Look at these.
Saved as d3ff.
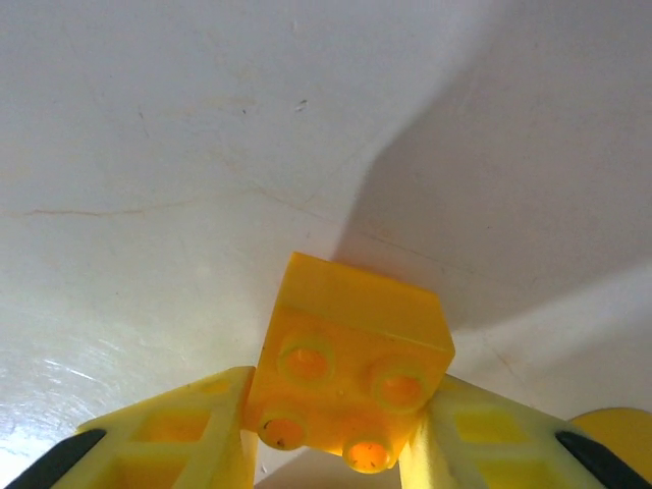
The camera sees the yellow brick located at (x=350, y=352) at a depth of 0.070 meters.
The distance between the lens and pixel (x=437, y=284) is 0.088 meters.
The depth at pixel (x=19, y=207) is 0.085 meters.
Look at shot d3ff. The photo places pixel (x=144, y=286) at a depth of 0.091 meters.
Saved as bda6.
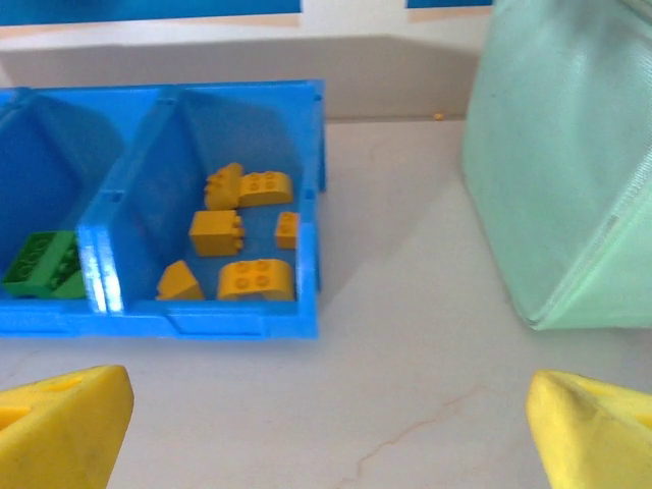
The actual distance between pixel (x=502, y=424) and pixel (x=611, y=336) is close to 0.126 meters.
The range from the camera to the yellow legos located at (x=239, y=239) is 0.388 meters.
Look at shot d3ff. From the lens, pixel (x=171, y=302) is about 0.093 meters away.
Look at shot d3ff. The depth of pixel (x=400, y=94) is 0.073 meters.
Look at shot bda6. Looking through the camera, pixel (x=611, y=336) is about 0.321 meters away.
